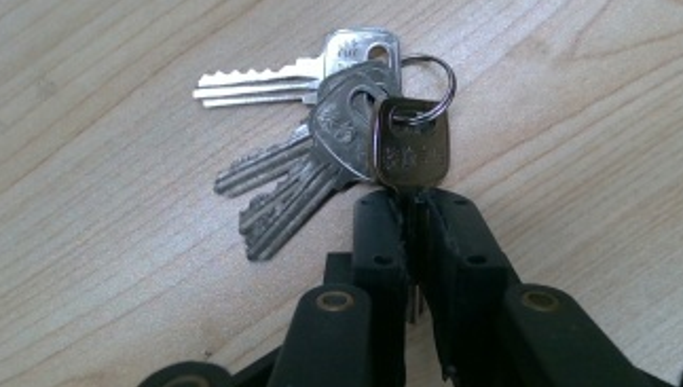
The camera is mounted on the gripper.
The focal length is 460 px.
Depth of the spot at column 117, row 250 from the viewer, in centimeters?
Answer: 11.9cm
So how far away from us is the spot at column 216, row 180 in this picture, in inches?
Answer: 4.6in
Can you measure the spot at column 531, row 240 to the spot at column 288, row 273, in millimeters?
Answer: 60mm
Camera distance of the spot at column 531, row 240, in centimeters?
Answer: 10.9cm
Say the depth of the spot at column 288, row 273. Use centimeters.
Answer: 11.4cm
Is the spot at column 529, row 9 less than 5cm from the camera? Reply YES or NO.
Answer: NO
